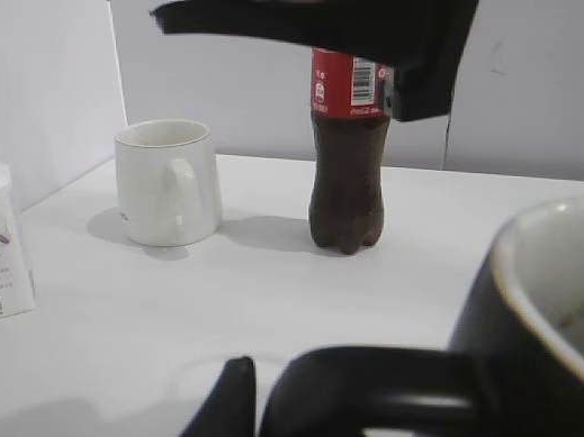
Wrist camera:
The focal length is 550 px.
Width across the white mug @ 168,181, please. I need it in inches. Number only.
3.4
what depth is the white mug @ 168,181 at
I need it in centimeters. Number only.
44.4
